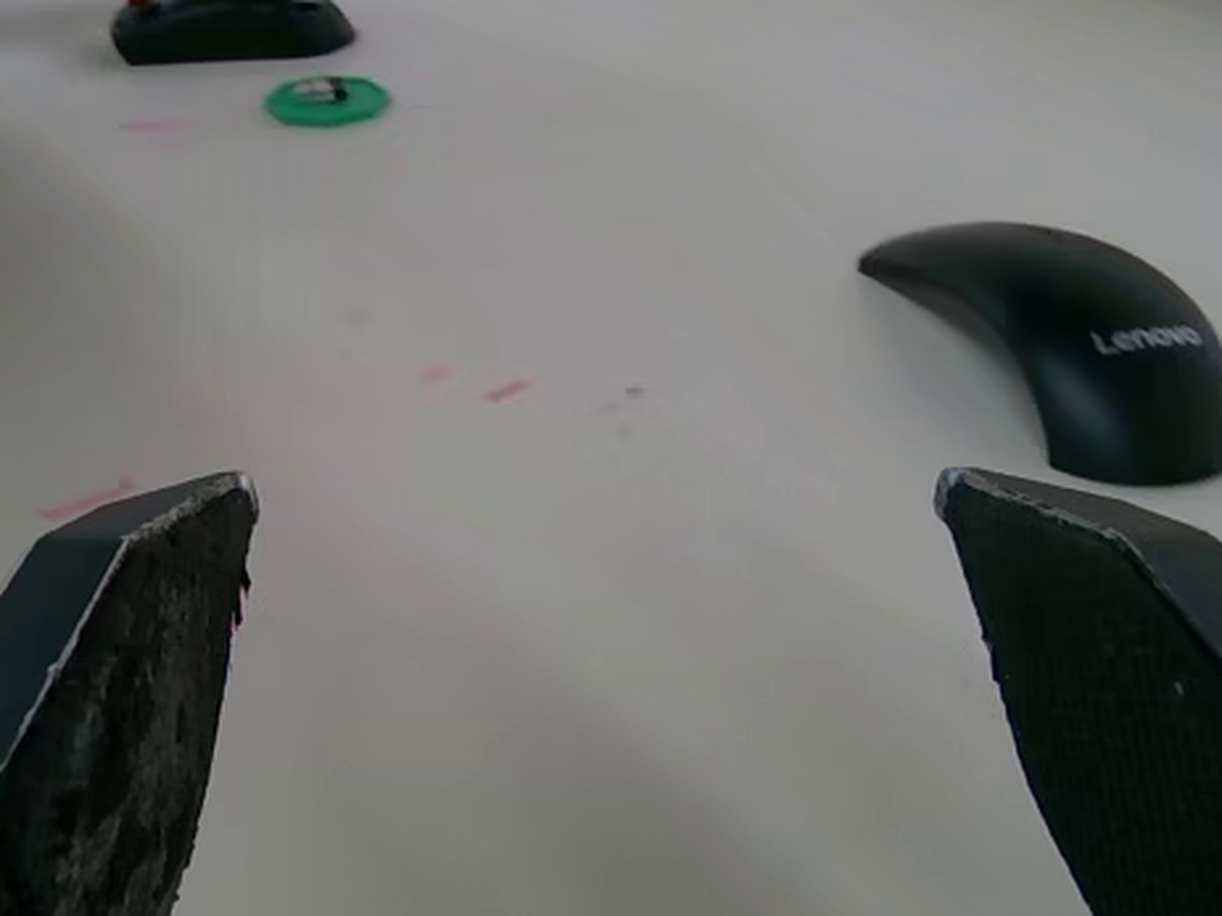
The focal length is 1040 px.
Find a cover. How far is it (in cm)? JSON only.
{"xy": [1070, 339], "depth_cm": 24.0}
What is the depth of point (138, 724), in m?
0.071
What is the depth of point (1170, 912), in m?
0.068
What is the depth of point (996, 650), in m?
0.092
